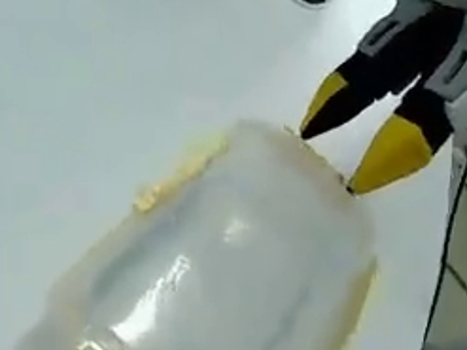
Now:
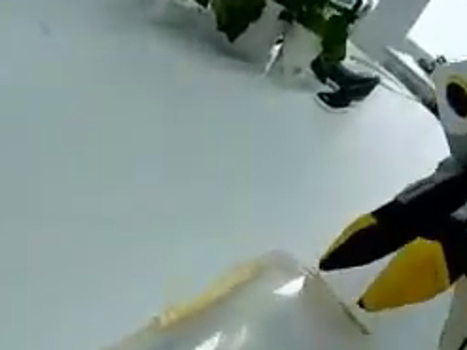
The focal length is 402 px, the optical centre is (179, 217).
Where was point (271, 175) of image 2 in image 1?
[258, 75]
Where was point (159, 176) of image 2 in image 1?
[144, 87]
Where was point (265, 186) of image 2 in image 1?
[254, 87]
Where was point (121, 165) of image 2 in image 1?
[102, 80]
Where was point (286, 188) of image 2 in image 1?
[275, 87]
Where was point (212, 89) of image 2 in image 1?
out of view
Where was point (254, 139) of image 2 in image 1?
[235, 39]
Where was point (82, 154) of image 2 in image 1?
[58, 73]
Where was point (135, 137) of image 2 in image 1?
[112, 48]
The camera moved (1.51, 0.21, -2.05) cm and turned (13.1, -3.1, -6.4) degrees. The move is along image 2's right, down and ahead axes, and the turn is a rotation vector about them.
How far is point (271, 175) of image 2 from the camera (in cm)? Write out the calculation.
Same point in image 1: (258, 75)
Lens distortion: too large to triangulate
Depth ≈ 45.7 cm
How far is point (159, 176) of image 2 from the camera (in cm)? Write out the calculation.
Same point in image 1: (144, 87)
Lens distortion: too large to triangulate
Depth ≈ 36.9 cm
